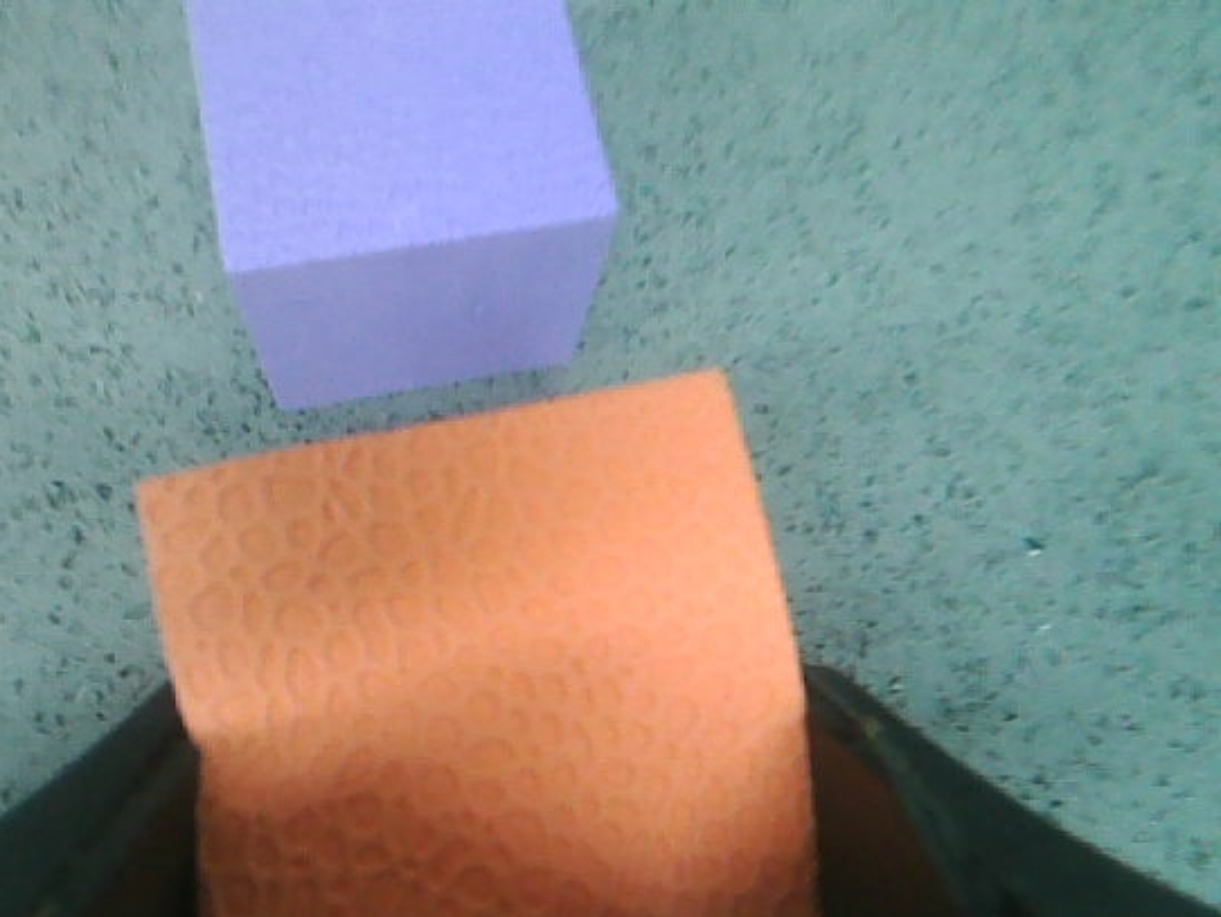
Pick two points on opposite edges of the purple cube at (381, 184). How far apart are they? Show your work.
Actual size ≈ 5.8 cm
Edge pixels: (217, 208), (603, 152)
Apparent size = √((603 - 217)² + (208 - 152)²) = 390 px
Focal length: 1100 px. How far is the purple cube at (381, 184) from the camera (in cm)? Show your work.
Distance = focal length · actual size / apparent size = 1100 · 5.8 / 390 = 16.4 cm
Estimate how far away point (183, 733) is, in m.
0.097
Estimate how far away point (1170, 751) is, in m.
0.208
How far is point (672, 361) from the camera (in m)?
0.224
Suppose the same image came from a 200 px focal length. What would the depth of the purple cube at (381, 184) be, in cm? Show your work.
Distance = focal length · actual size / apparent size = 200 · 5.8 / 390 = 3.0 cm
